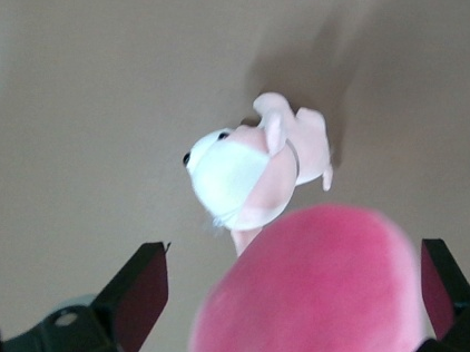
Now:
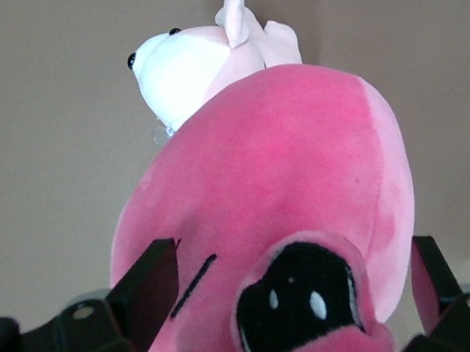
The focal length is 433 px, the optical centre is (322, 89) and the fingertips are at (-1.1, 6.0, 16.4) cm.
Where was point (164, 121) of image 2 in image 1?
[212, 213]
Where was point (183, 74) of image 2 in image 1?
[230, 178]
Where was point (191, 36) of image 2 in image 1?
[236, 143]
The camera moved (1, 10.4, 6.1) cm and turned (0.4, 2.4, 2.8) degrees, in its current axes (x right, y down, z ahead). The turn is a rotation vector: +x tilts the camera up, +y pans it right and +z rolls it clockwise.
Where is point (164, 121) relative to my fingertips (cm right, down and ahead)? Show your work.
Match in image 1: (212, 213)
Lens distortion: small
With the camera's turn undone = (212, 213) rotated by (-0.4, -2.4, -2.8) degrees = (199, 223)
Parallax in y = 223 − 121 = 102 px
Pixels from centre = 223 − 89 = 134 px
Depth = (focal length × move down − pixels from centre × move ahead) / parallax = (433 × 10.4 − 134 × 6.1) / 102 = (4503.2 − 817.4) / 102 = 3685.8 / 102 = 36.1 cm
Right of the camera = (x − centre x) × depth / focal length = (164 − 322) × 36.1 / 433 = -13.2 cm
Down from the camera = (y − centre y) × depth / focal length = (121 − 89) × 36.1 / 433 = 2.7 cm
Offset = (right, down, depth) − fingertips = (-13.2, 2.7, 36.1) − (-1.1, 6.0, 16.4) = (-12.1, -3.3, 19.7) cm
Between the fingers? no
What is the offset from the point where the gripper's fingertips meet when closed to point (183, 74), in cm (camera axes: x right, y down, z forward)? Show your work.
Match in image 1: (230, 178)
Lens distortion: small
With the camera's turn undone = (230, 178) rotated by (-0.4, -2.4, -2.8) degrees = (215, 187)
Parallax in y = 187 − 74 = 113 px
Pixels from centre = 187 − 89 = 98 px
Depth = (focal length × move down − pixels from centre × move ahead) / parallax = (433 × 10.4 − 98 × 6.1) / 113 = (4503.2 − 597.8) / 113 = 3905.4 / 113 = 34.6 cm
Right of the camera = (x − centre x) × depth / focal length = (183 − 322) × 34.6 / 433 = -11.1 cm
Down from the camera = (y − centre y) × depth / focal length = (74 − 89) × 34.6 / 433 = -1.2 cm
Offset = (right, down, depth) − fingertips = (-11.1, -1.2, 34.6) − (-1.1, 6.0, 16.4) = (-10.0, -7.2, 18.2) cm
Between the fingers? no
